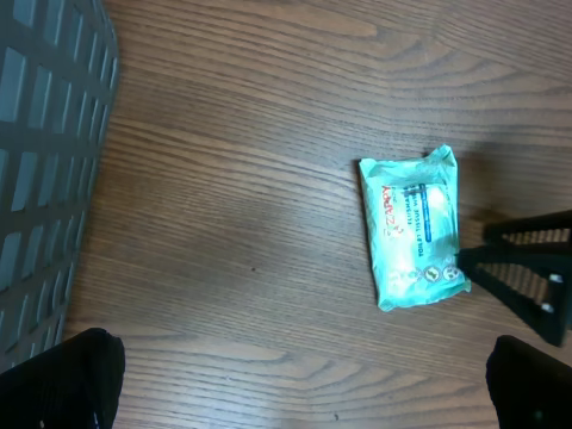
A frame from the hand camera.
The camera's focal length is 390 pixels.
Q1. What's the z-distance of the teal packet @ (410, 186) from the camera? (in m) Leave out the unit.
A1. 0.310

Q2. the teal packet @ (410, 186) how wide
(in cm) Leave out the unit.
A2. 7.1

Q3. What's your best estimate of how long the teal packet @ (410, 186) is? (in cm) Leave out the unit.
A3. 12.0

